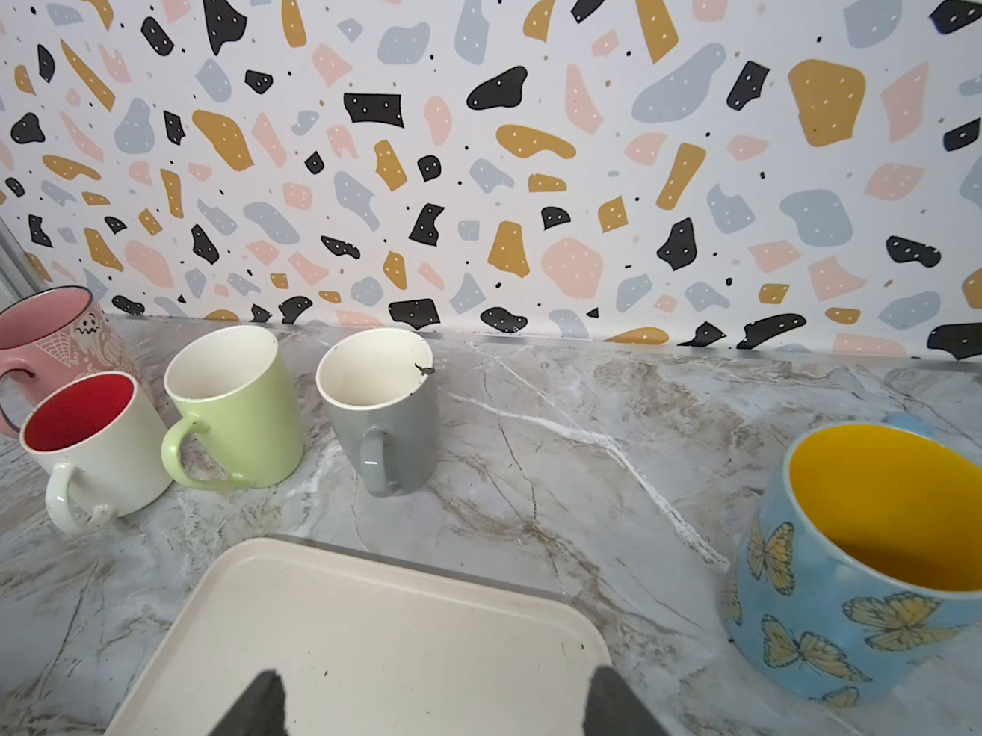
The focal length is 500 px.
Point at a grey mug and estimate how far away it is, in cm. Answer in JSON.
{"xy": [374, 372], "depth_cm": 37.8}
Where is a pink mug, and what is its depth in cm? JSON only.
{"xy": [51, 338], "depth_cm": 39.4}
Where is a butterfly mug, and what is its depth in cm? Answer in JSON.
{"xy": [882, 550], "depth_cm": 26.0}
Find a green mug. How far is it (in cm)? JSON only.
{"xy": [249, 425], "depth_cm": 36.2}
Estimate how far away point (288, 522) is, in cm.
38.8
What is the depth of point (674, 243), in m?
0.45
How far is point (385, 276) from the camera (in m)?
0.54
